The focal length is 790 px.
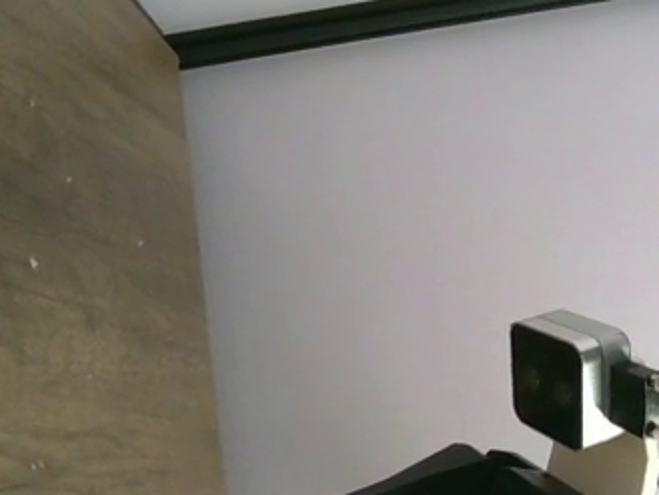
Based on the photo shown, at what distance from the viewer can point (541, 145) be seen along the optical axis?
2.724ft

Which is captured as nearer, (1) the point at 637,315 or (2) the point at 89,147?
(2) the point at 89,147

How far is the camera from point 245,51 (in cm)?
88.5

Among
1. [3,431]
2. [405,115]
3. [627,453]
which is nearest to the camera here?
[627,453]

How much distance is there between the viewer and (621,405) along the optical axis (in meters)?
0.258

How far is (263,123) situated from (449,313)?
28.9 cm

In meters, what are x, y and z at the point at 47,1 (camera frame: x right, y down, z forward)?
(-0.190, -0.165, 0.573)

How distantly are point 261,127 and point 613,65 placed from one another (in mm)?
382

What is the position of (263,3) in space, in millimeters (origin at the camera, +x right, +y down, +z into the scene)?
(-66, -249, 854)

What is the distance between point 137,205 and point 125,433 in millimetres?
197

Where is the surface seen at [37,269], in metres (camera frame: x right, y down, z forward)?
(-0.174, 0.015, 0.488)

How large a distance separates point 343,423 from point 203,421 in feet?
0.497

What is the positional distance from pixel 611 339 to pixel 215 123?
0.685m

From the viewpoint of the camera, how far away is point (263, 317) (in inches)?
32.80

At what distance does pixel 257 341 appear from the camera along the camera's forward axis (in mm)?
828

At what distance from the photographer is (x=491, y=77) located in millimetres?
855

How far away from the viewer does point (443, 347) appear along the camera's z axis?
0.802 meters

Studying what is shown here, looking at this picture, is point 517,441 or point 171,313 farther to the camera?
point 517,441

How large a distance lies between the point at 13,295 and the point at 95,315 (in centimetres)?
10.1

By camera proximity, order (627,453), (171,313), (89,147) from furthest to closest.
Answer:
1. (171,313)
2. (89,147)
3. (627,453)

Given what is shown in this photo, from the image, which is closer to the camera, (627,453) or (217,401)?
(627,453)

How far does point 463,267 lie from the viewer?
0.817m

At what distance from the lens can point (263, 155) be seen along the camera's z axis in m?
0.874
